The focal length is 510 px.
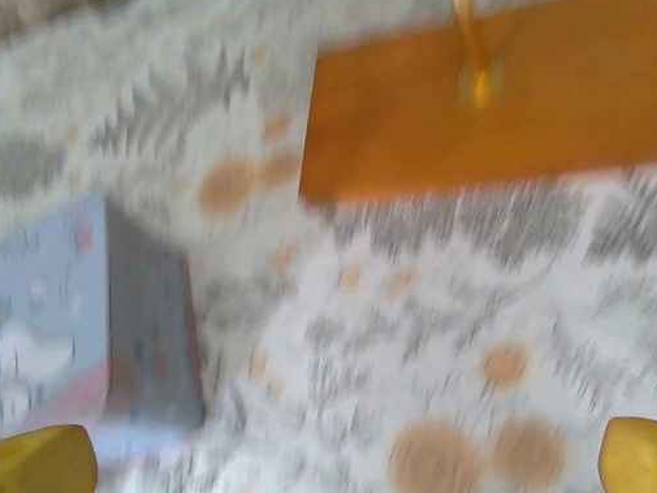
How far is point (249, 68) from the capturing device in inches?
15.69

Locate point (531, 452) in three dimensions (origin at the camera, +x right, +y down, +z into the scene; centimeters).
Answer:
(8.6, 8.7, 21.0)

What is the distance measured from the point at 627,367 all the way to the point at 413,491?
107mm

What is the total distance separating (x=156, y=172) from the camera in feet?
1.26

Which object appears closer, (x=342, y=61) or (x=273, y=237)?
(x=273, y=237)

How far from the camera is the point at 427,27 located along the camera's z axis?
31.8cm

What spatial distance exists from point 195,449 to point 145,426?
42 millimetres

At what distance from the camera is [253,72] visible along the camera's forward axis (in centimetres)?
39.4

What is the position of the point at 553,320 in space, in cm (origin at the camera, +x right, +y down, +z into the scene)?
(10.4, 3.4, 23.0)

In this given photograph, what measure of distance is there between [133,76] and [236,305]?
0.885ft

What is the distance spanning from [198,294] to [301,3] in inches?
9.92

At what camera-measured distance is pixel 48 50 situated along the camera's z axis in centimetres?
54.2

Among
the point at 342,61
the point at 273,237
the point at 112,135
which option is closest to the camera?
the point at 273,237

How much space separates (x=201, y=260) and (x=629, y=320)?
24.2 cm

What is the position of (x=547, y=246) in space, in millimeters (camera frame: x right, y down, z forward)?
(108, 0, 247)

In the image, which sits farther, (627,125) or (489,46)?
(489,46)

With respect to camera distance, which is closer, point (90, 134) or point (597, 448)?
point (597, 448)

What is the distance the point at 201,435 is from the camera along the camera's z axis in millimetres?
272

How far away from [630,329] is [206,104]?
325 millimetres

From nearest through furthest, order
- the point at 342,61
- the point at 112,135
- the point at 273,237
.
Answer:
the point at 273,237
the point at 342,61
the point at 112,135

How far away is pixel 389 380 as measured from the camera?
247 mm

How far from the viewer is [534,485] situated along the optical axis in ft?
0.67

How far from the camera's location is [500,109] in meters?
0.27
